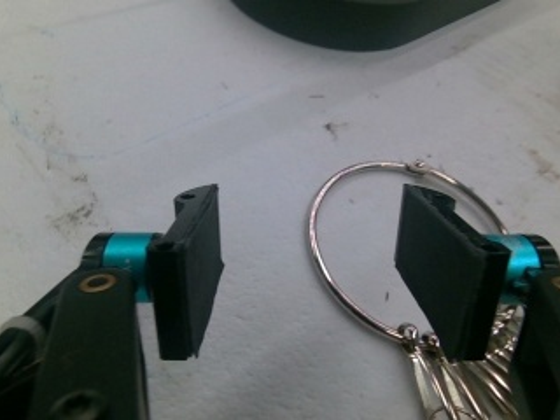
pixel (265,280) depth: 13.9 centimeters.
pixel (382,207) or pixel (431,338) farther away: Pixel (382,207).
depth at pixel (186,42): 20.9 centimeters.
